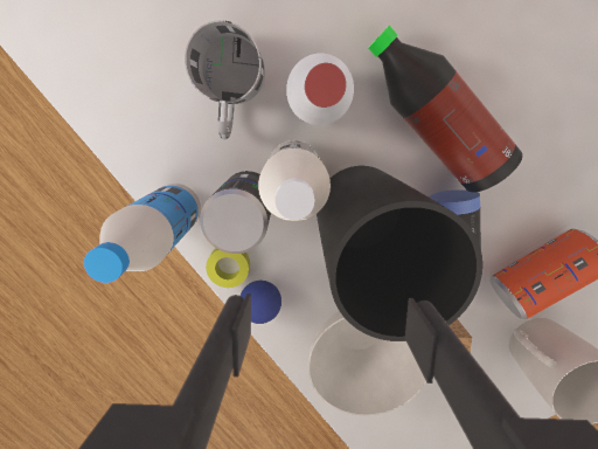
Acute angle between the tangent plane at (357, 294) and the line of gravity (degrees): 0 degrees
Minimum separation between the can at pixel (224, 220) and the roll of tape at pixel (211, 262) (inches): 1.4 inches
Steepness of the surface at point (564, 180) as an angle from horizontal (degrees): 0 degrees
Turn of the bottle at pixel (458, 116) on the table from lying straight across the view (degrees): 45 degrees
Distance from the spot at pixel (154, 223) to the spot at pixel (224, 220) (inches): 2.5 inches
